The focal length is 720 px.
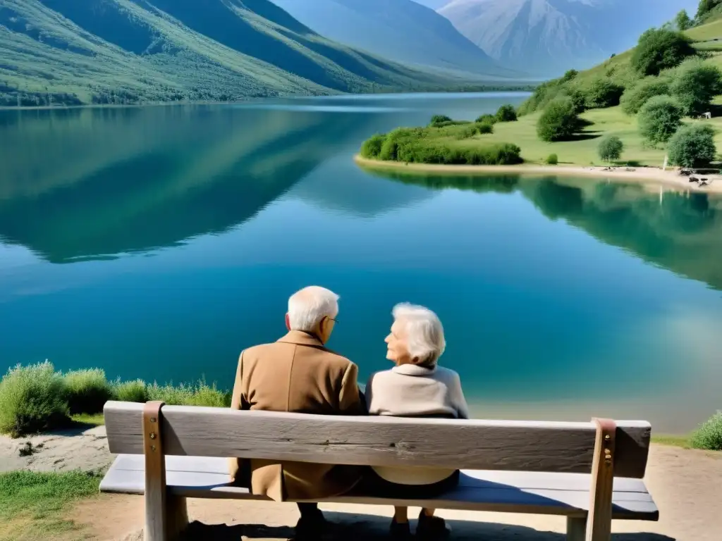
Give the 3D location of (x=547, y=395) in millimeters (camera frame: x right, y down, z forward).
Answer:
(2435, 1634, 9422)

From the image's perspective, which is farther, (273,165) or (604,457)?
(273,165)

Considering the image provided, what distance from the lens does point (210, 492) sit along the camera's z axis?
3012 millimetres

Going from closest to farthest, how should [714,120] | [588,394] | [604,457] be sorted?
[604,457], [588,394], [714,120]

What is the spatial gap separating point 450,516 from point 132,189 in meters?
33.7

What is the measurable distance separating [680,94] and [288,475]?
5237 centimetres

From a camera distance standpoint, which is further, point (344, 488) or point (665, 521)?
point (665, 521)

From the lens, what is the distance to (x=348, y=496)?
9.68ft

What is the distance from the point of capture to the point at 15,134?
6384cm

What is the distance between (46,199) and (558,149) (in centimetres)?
2847

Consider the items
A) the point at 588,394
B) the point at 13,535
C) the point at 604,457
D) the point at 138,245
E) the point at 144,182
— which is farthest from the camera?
the point at 144,182

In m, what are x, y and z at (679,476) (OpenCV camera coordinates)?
(2.21, 1.43, 5.00)

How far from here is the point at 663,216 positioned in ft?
83.8

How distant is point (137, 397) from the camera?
25.4ft

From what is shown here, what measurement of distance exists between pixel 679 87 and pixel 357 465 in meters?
52.7

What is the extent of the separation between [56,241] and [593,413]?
746 inches

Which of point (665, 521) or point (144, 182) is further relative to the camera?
point (144, 182)

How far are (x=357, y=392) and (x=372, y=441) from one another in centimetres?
32

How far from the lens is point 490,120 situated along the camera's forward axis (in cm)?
5803

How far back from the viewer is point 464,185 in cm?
3547

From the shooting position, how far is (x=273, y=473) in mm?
2930

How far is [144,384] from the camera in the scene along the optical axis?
8352mm

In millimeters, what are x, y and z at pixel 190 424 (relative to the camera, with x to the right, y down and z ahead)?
(-651, 589, 2758)
